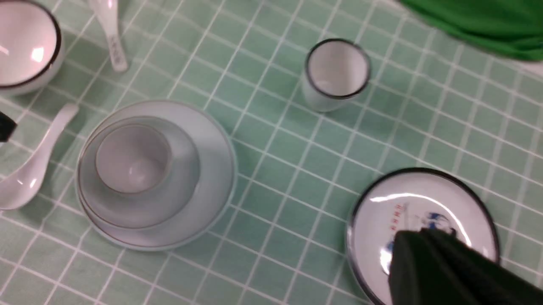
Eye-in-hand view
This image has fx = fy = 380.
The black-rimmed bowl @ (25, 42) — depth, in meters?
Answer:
0.464 m
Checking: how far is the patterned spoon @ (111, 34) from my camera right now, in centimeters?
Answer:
49.5 cm
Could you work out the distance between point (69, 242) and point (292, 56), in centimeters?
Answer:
36.0 cm
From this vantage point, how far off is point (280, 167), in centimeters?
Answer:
48.9 cm
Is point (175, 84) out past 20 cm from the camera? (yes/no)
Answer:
yes
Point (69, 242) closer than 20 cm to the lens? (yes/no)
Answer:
no
